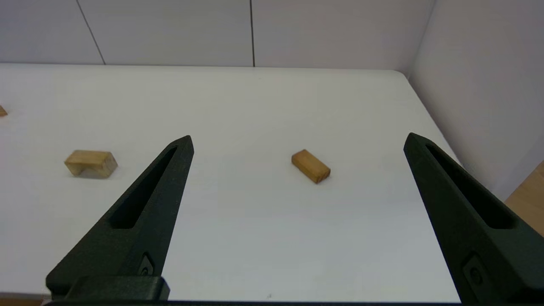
Input: How much is the width of the rectangular block at column 310, row 166?
Output: About 32 millimeters
Input: how big is the rectangular block at column 310, row 166 lengthwise
Output: About 62 millimeters
